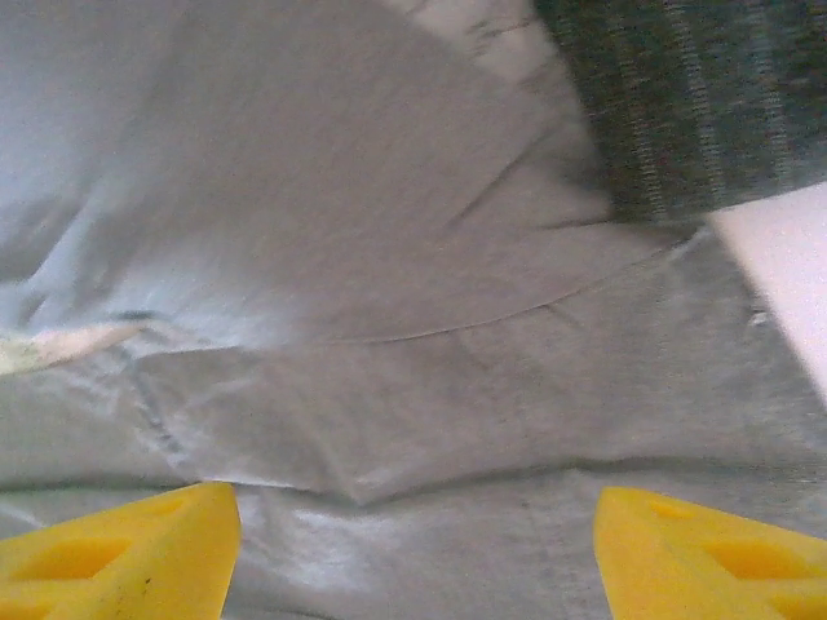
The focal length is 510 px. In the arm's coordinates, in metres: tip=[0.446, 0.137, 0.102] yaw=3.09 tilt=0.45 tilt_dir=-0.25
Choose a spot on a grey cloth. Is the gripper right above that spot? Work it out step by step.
Grey cloth: at (408, 341)
Going straight down, the gripper lands at: (532, 343)
Error right in the picture ≈ -0.046 m
Error up in the picture ≈ -0.007 m
Picture right, in the arm's axes = (cos(yaw), sin(yaw)) = (cos(3.09), sin(3.09)) = (-0.999, 0.052)
Picture up, in the arm's axes = (-sin(yaw), cos(yaw)) = (-0.052, -0.999)
Move = error right × picture right + error up × picture up = -0.046 × (-0.999, 0.052) + (-0.007) × (-0.052, -0.999) = (0.046, 0.005) m
Target = tip + move = (0.446, 0.137) + (0.046, 0.005) = (0.492, 0.142) m
Distance to move = √(0.046² + 0.005²) = 0.046 m
Lined up (within 0.02 m)? 0.046 ≥ 0.02, so no
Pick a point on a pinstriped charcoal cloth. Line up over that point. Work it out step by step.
Pinstriped charcoal cloth: at (704, 93)
Going straight down, the gripper lands at: (532, 343)
Error right in the picture ≈ 0.036 m
Error up in the picture ≈ 0.073 m
Picture right, in the arm's axes = (cos(yaw), sin(yaw)) = (cos(3.09), sin(3.09)) = (-0.999, 0.052)
Picture up, in the arm's axes = (-sin(yaw), cos(yaw)) = (-0.052, -0.999)
Move = error right × picture right + error up × picture up = 0.036 × (-0.999, 0.052) + 0.073 × (-0.052, -0.999) = (-0.040, -0.071) m
Target = tip + move = (0.446, 0.137) + (-0.040, -0.071) = (0.406, 0.066) m
Distance to move = √((-0.040)² + (-0.071)²) = 0.081 m
Already lined up (within 0.02 m)? 0.081 ≥ 0.02, so no
